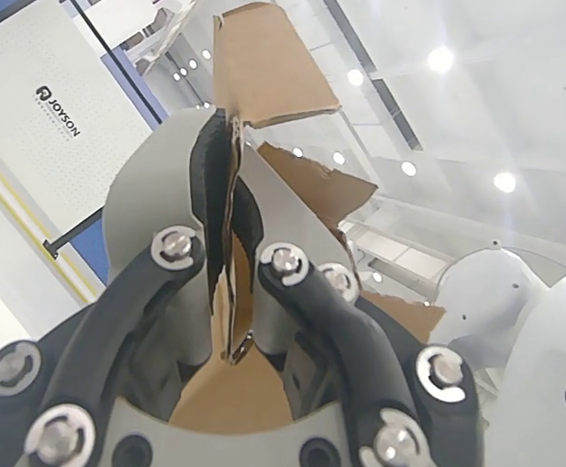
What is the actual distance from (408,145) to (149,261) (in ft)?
20.070

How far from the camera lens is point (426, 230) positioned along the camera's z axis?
21.125 ft

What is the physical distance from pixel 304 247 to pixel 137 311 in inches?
1.51

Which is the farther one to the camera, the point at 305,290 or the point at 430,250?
the point at 430,250

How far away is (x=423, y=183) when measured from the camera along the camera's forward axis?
20.469ft

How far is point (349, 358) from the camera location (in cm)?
7.8

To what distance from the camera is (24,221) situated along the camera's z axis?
272.5cm

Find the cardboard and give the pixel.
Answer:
[238,283]

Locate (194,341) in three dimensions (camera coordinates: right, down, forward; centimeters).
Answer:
(-1.9, 2.4, 10.1)

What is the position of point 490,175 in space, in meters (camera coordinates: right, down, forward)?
(2.379, -0.671, 5.268)

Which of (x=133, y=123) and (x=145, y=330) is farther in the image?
(x=133, y=123)

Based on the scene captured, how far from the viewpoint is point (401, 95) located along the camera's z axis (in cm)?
528.0

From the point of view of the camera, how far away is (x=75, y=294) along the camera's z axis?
9.579 feet

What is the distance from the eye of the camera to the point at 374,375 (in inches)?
2.95

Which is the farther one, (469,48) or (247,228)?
(469,48)

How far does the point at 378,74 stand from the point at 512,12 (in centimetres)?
189.8

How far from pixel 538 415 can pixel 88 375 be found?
1.426 feet

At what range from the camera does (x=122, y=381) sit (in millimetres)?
74
